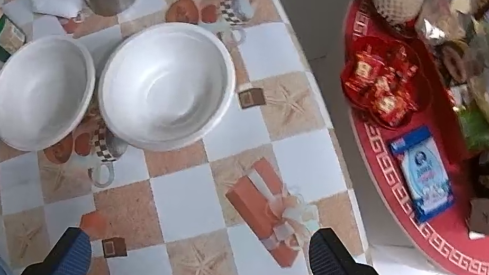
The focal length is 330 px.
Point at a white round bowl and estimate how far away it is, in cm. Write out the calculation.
Location: (168, 84)
Endpoints: (117, 135), (215, 37)
Size in pixels = √((215 - 117)² + (135 - 37)²) = 139 px
Real size ≈ 12.9 cm
Distance = focal length · real size / size in pixels = 330 · 12.9 / 139 = 30.6 cm
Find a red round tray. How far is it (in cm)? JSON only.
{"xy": [447, 246], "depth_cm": 42.0}
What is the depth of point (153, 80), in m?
0.334
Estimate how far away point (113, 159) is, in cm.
32.6
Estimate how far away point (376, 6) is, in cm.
49.6
